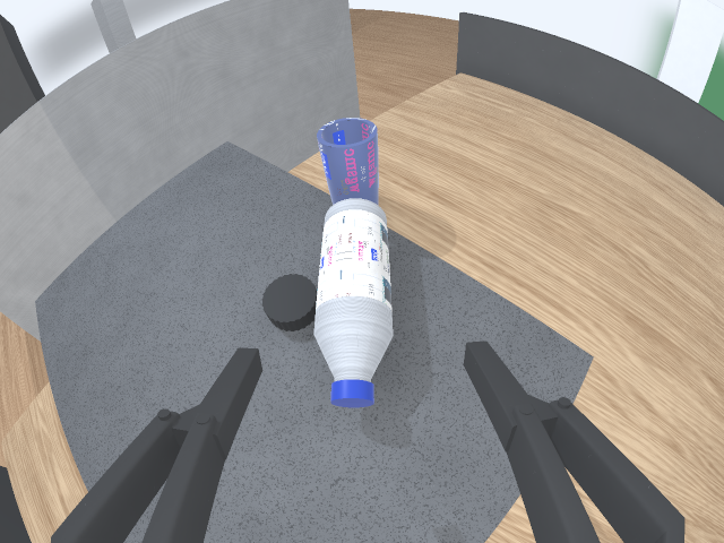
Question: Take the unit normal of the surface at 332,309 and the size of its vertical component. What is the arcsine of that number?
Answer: 64 degrees

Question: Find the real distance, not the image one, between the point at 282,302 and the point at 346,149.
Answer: 147 millimetres

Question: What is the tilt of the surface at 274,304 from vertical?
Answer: 90 degrees

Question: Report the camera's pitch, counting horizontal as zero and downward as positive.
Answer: 54 degrees

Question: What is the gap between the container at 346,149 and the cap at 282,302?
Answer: 92 millimetres

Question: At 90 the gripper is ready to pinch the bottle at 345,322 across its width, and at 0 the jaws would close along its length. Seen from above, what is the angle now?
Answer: 88 degrees

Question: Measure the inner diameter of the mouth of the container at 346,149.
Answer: 49 millimetres

